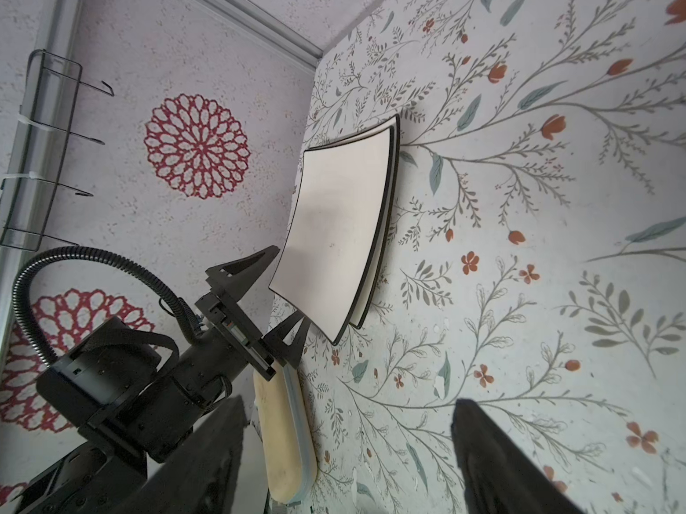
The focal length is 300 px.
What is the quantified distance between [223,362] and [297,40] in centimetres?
57.3

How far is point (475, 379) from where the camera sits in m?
0.22

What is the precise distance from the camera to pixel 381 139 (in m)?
0.32

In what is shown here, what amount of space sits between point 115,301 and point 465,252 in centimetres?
53.7

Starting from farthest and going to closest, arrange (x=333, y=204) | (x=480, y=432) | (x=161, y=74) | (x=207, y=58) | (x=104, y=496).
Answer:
(x=207, y=58) > (x=161, y=74) > (x=333, y=204) > (x=104, y=496) > (x=480, y=432)

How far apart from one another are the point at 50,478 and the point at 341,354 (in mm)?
274

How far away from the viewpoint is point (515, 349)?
198 mm

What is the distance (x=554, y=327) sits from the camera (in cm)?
18.1

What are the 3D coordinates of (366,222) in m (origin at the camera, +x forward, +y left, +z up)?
(0.326, -0.027, 0.036)

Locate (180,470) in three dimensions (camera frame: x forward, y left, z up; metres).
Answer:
(0.066, 0.035, -0.043)

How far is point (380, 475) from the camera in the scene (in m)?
0.28

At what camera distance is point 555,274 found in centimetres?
18.5

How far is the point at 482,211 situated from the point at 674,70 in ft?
0.40

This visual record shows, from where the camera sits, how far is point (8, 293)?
406mm

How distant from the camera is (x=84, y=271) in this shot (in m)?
0.46

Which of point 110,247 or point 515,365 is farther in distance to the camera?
point 110,247

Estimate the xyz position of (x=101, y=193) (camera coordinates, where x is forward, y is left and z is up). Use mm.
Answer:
(464, 374, 92)

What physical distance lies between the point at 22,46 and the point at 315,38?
17.23 inches

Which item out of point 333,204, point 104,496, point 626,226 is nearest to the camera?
point 626,226

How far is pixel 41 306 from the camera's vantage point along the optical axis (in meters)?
0.44

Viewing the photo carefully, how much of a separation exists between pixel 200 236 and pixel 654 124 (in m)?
0.58

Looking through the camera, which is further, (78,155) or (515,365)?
(78,155)

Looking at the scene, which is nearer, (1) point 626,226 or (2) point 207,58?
(1) point 626,226
